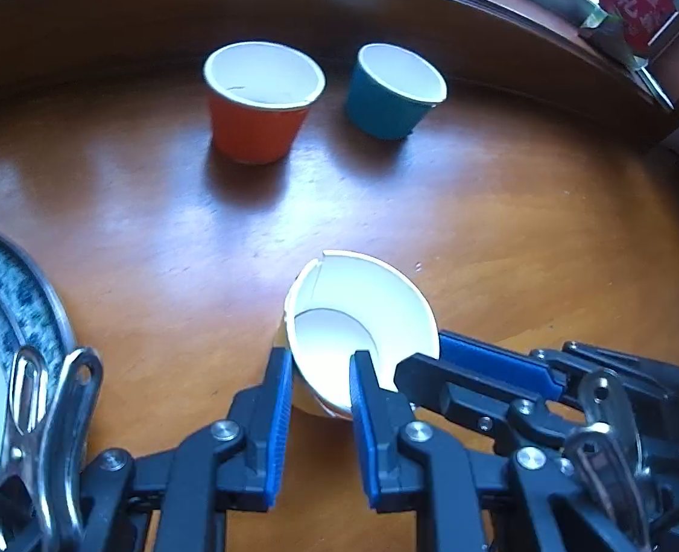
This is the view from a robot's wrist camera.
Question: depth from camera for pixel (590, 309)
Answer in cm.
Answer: Roughly 26.6 centimeters from the viewpoint.

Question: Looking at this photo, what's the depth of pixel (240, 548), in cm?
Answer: Looks like 13.7 centimeters.

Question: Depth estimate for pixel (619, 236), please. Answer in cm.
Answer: Around 32.8 centimeters.

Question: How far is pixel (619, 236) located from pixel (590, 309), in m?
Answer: I'd say 0.137 meters.

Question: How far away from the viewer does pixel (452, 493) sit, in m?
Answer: Roughly 0.060 meters from the viewpoint.

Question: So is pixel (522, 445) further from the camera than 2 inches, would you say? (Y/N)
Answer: Y

